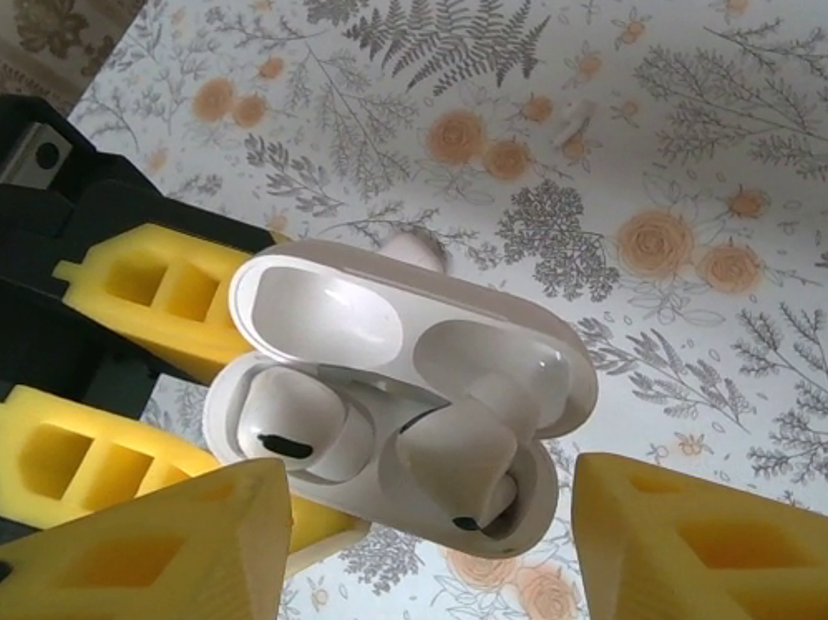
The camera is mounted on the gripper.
Q1. Suppose the image is mirrored top-to-bottom; is the earbud @ (294, 420) then positioned lower in it than the lid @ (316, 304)?
A1. No

Q2. Reading the image from its top edge downward, does the earbud @ (294, 420) come before the lid?
A2. No

